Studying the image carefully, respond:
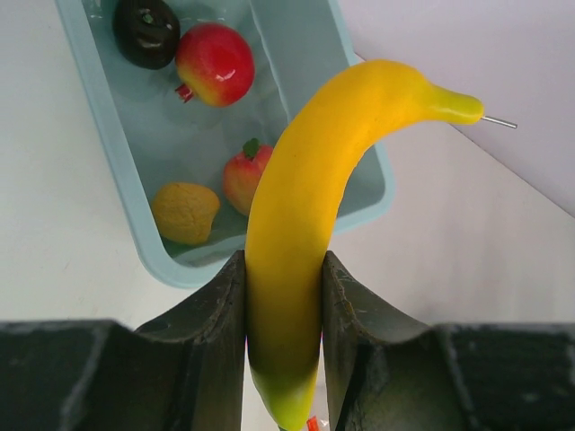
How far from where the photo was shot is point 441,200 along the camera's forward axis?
563 millimetres

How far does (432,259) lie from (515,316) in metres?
0.237

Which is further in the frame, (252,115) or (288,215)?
(252,115)

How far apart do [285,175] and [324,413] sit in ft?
1.202

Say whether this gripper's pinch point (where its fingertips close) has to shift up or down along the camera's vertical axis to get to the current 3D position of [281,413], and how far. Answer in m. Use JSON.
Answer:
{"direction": "down", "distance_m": 0.052}

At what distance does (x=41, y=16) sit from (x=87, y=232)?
203mm

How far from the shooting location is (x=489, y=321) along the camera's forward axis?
58.1 centimetres

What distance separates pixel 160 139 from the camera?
0.353m

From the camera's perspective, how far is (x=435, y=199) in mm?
555

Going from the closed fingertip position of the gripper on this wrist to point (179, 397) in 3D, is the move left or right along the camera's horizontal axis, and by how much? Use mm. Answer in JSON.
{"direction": "left", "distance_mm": 17}

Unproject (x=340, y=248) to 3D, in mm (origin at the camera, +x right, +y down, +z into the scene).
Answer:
(64, 41, 447)

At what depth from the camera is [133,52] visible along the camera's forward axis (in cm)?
31.6

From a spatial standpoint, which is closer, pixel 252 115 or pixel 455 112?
pixel 455 112

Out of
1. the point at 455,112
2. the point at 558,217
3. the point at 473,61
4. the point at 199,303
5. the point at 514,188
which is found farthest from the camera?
the point at 558,217

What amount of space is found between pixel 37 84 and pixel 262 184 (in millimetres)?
303

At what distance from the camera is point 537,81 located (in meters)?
0.481

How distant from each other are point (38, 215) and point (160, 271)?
170mm

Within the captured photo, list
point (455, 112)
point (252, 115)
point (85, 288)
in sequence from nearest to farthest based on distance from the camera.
point (455, 112)
point (85, 288)
point (252, 115)

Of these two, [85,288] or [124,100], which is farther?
[124,100]

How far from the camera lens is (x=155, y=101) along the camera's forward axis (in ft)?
1.166

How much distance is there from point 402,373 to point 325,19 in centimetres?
32.4

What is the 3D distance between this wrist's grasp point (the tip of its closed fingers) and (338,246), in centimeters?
30.4

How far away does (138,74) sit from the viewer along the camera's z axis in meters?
0.351

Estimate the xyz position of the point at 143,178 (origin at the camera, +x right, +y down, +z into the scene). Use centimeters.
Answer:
(-14.3, -3.7, 33.9)

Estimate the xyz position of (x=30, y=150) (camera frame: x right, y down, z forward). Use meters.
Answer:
(-0.225, -0.057, 0.299)

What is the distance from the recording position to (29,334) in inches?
1.32

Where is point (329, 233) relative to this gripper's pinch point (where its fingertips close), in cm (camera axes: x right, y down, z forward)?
(1.6, -1.2, -2.4)
